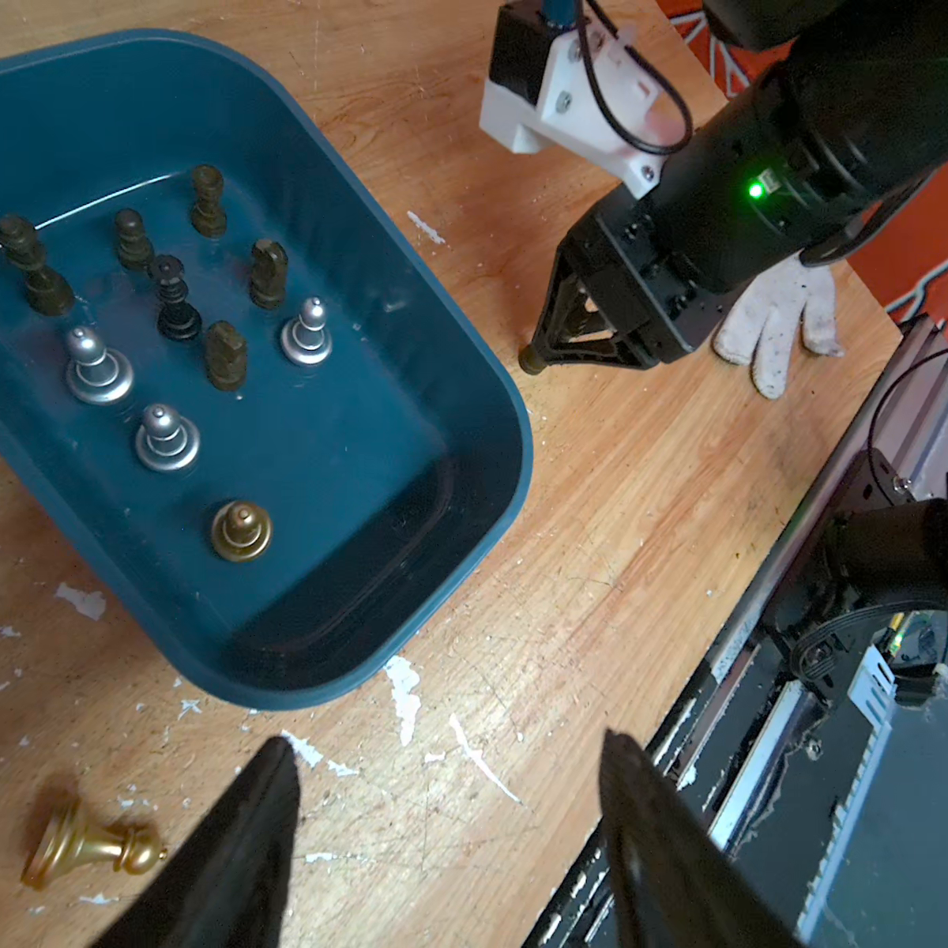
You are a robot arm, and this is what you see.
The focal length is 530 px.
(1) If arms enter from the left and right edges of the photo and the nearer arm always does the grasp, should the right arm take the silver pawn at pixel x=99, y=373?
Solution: No
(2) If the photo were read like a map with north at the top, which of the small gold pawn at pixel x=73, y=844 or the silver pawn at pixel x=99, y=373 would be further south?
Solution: The small gold pawn
